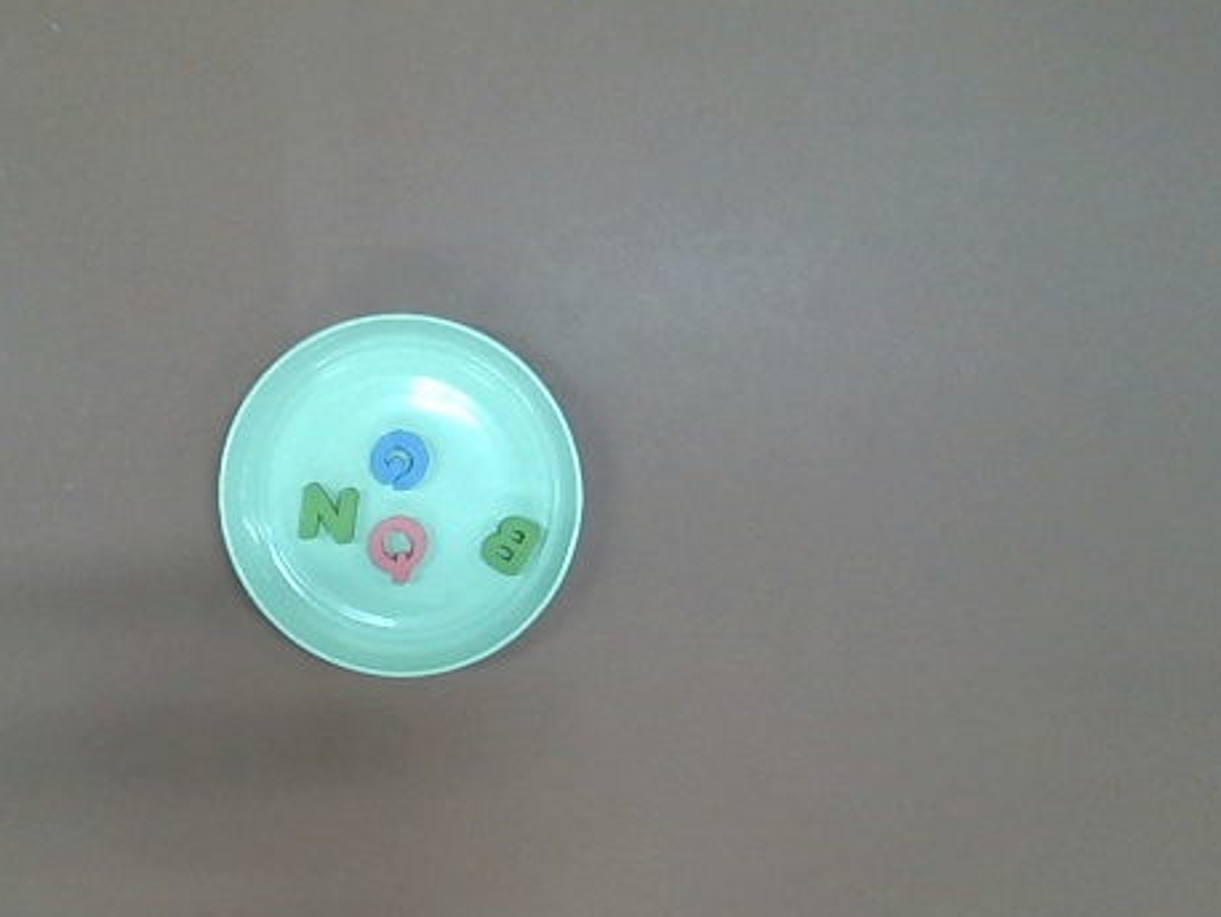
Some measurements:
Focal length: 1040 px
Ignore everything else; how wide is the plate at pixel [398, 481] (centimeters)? 20 centimeters
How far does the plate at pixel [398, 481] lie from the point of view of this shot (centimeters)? 58 centimeters
